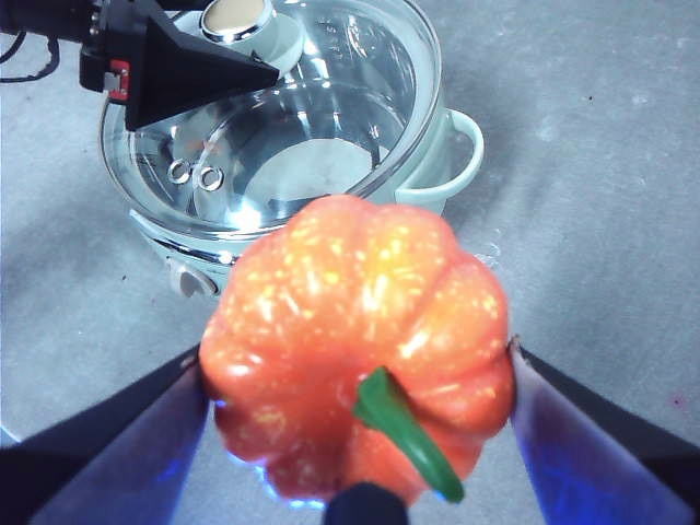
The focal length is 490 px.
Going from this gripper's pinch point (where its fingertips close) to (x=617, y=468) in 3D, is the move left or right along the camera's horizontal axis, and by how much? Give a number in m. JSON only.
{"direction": "right", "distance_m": 0.030}

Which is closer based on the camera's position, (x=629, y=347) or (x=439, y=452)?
(x=439, y=452)

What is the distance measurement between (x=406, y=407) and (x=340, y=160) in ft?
1.201

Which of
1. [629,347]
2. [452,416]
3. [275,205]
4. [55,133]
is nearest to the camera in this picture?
[452,416]

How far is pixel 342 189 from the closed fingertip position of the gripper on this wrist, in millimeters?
304

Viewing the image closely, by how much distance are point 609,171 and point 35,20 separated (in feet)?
1.407

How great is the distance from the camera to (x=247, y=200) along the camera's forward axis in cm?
43.7

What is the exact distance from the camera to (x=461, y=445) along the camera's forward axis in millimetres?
82

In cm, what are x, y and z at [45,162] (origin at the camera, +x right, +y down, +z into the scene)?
(-34.4, -10.9, 54.5)

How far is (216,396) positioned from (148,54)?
24.2 cm

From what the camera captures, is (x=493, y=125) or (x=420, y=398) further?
(x=493, y=125)

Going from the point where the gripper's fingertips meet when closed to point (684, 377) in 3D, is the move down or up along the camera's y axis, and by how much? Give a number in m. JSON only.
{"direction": "down", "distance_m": 0.055}

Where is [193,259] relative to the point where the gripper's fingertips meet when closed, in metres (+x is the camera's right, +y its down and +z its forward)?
(-0.104, -0.027, 0.178)

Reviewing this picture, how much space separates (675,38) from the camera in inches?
18.88

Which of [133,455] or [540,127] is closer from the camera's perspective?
[133,455]

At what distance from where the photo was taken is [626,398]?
1.115ft

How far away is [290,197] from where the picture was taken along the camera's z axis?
43.2 cm

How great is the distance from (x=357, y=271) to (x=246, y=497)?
0.055 meters

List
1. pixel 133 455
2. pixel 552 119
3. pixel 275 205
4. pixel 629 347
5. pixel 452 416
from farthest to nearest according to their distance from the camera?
1. pixel 552 119
2. pixel 275 205
3. pixel 629 347
4. pixel 452 416
5. pixel 133 455

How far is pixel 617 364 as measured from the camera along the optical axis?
35.1 centimetres

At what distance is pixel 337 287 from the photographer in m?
0.099

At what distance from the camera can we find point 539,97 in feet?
1.554

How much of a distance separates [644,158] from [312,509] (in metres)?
0.443

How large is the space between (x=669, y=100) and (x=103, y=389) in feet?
1.815

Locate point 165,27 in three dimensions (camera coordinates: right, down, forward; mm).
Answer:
(-107, -130, 275)

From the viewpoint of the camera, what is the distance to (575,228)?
1.327 feet

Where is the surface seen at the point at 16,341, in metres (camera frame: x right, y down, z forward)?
(-0.306, 0.072, 0.443)
